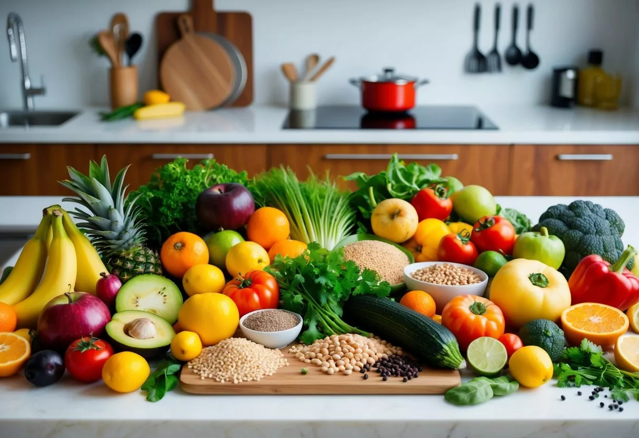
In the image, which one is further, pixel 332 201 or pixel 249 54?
pixel 249 54

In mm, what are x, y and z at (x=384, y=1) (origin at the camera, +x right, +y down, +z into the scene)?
(357, -1189, 3768)

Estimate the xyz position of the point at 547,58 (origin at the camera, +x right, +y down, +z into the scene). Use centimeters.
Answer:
(127, -90, 386)

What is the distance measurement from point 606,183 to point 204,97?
2.09 m

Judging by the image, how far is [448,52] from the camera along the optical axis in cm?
384

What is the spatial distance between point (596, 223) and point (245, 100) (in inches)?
101

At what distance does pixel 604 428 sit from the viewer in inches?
44.1

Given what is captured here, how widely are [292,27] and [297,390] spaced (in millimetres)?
2940

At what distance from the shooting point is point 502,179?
3.23 m

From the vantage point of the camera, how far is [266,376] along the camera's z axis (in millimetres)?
1223

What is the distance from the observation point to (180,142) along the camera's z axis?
125 inches

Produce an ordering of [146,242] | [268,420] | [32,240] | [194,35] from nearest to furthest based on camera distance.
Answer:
[268,420], [32,240], [146,242], [194,35]

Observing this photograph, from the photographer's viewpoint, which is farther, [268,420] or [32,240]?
[32,240]

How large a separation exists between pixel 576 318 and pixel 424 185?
28.3 inches

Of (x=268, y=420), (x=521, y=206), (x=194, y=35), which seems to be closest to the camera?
(x=268, y=420)

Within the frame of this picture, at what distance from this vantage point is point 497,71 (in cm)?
385

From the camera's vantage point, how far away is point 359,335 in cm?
135

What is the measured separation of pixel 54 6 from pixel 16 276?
275cm

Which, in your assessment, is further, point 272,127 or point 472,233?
point 272,127

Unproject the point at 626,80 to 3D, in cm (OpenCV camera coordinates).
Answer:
(172, -78, 388)

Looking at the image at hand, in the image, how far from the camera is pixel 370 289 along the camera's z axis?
1.43 meters

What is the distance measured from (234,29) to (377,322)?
278 centimetres

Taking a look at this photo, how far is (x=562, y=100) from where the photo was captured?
3756 mm
